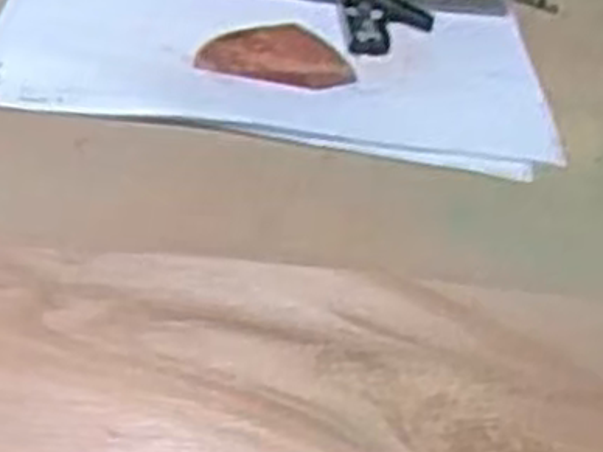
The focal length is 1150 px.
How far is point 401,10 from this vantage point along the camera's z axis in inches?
38.98

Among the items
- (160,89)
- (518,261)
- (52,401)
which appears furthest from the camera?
(160,89)

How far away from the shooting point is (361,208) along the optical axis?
0.783m

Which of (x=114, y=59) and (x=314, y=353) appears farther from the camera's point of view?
(x=114, y=59)

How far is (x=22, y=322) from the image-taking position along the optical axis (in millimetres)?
656

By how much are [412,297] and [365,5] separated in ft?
1.134

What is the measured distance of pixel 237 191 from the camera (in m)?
0.787

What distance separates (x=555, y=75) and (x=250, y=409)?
1.498 ft

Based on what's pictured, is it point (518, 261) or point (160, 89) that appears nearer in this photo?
point (518, 261)

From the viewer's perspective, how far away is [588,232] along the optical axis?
814 mm

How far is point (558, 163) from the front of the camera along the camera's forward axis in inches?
34.49

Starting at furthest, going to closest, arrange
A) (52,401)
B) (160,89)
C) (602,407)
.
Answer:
(160,89), (602,407), (52,401)

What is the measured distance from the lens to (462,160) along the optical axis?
0.869 meters

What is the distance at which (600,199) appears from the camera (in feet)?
2.775

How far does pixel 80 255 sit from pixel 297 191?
0.172 meters

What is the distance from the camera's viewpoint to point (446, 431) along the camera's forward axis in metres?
0.644

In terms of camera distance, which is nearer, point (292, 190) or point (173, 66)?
point (292, 190)

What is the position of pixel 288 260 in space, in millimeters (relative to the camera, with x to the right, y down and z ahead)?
(-9, 22, 745)

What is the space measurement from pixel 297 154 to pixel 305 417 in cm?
26.3

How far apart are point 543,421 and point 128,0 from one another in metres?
0.494

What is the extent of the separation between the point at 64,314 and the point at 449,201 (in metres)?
0.291

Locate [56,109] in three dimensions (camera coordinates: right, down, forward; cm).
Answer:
(-18.0, -8.6, 83.2)

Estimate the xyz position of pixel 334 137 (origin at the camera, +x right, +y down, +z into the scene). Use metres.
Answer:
(0.025, -0.066, 0.863)
